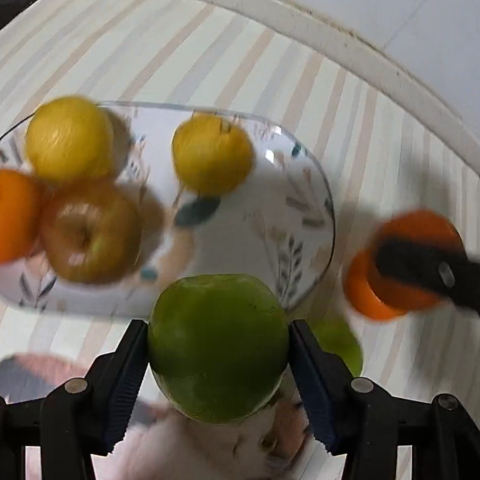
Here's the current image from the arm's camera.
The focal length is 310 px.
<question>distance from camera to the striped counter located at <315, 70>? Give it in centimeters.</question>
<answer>About 30 centimeters</answer>
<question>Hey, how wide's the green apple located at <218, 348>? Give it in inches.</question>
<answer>About 2 inches</answer>
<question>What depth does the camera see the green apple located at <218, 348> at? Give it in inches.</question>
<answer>About 4 inches</answer>
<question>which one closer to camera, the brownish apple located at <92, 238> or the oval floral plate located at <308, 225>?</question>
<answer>The brownish apple</answer>
